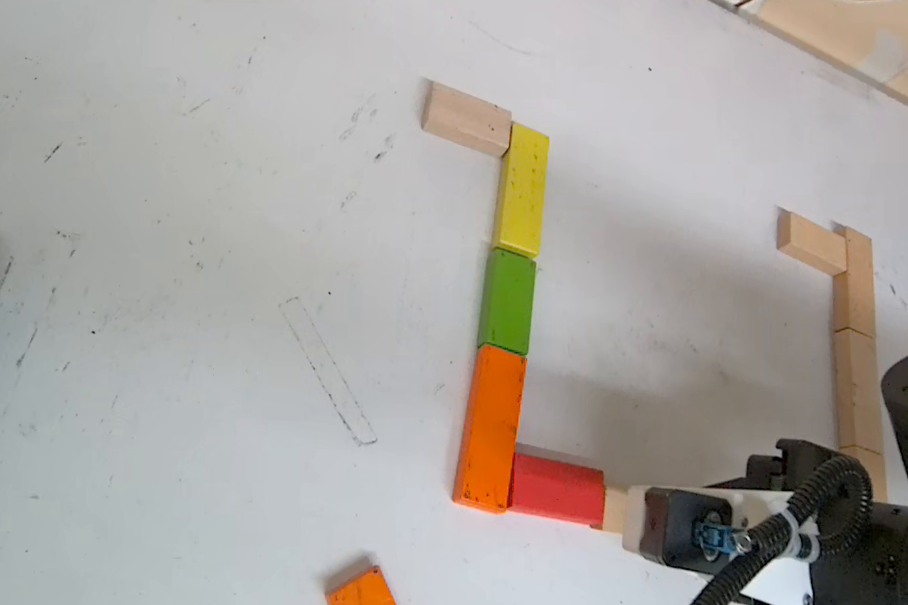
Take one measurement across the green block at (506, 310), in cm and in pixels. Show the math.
Physical size ≈ 6.0 cm
Edge pixels: (502, 348), (514, 252)
Size in pixels = √((514 − 502)² + (348 − 252)²) = 97 px
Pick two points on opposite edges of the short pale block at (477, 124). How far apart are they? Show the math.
Physical size ≈ 6.1 cm
Edge pixels: (425, 104), (509, 137)
Size in pixels = √((509 − 425)² + (137 − 104)²) = 90 px
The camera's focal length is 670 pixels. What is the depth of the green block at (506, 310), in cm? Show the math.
Depth = focal length × physical size ÷ size in pixels = 670 × 6.0 ÷ 97 = 41.4 cm
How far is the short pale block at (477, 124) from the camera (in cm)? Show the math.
Depth = focal length × physical size ÷ size in pixels = 670 × 6.1 ÷ 90 = 45.4 cm
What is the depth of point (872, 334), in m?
0.534
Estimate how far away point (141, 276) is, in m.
0.352
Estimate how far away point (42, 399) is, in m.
0.318
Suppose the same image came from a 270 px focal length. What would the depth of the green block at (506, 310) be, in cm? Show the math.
Depth = focal length × physical size ÷ size in pixels = 270 × 6.0 ÷ 97 = 16.7 cm
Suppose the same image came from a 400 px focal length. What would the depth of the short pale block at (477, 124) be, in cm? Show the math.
Depth = focal length × physical size ÷ size in pixels = 400 × 6.1 ÷ 90 = 27.1 cm
